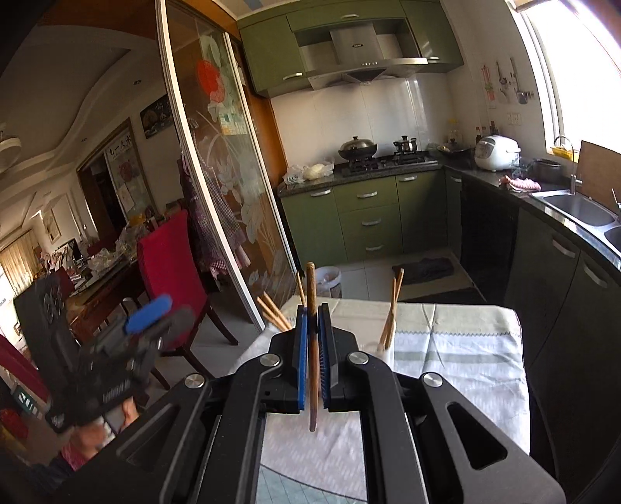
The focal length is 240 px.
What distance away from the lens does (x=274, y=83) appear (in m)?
1.472

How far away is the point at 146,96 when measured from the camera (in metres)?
1.854

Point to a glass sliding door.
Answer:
(229, 187)

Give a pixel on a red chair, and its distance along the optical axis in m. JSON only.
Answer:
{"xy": [171, 267], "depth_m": 1.008}

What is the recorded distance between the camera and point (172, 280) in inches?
39.99

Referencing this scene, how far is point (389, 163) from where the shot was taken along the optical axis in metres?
1.687

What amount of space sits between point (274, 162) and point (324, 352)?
195.0 cm

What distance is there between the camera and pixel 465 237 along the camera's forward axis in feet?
4.481

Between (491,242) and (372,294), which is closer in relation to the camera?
(491,242)

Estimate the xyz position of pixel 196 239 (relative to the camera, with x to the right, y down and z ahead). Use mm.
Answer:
(-692, -103, 1375)

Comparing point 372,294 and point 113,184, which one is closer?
point 372,294

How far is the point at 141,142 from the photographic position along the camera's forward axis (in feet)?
7.003

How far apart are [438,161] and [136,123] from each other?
3260mm

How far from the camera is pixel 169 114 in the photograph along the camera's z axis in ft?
6.387

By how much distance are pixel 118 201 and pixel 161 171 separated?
1117 mm

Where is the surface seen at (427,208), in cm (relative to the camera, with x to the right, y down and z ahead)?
(91.0, -36.5, 165.2)

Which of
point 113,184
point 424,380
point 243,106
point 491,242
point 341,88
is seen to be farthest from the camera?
point 113,184

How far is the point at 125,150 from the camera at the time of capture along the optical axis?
7.310 ft

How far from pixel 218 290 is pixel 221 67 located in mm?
1964
